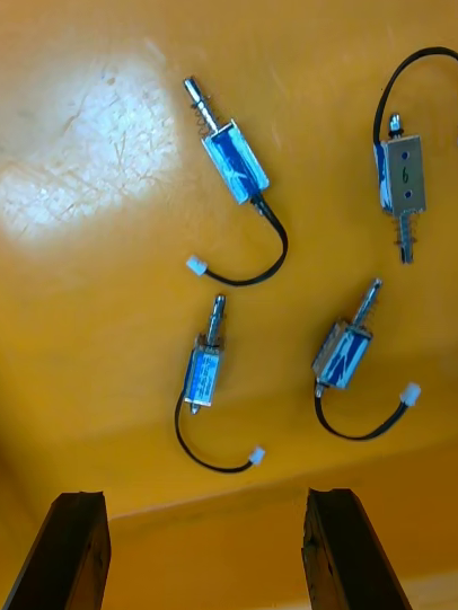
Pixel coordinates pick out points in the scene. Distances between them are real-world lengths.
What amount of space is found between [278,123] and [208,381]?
117mm

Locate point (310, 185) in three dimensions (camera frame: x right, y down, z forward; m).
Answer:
(0.035, -0.051, 0.191)

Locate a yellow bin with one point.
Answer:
(73, 91)

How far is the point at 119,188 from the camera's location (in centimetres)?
19.0

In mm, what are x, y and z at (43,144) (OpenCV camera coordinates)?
(-79, -69, 184)

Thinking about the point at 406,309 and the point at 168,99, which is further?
the point at 406,309

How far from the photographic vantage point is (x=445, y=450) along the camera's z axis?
232 millimetres

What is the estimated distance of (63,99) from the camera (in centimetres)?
17.8

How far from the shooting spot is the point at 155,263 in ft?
0.659

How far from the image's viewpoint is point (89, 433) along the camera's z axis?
230mm

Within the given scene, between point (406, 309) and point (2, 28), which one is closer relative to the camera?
point (2, 28)

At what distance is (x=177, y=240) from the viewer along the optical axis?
0.198 meters

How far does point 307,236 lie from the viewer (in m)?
0.198

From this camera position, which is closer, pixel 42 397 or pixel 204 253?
pixel 204 253

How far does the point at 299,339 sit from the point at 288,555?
0.319 ft

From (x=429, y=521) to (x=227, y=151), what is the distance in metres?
0.181

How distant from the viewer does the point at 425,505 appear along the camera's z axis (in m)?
0.207

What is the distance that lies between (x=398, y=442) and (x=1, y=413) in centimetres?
20.6
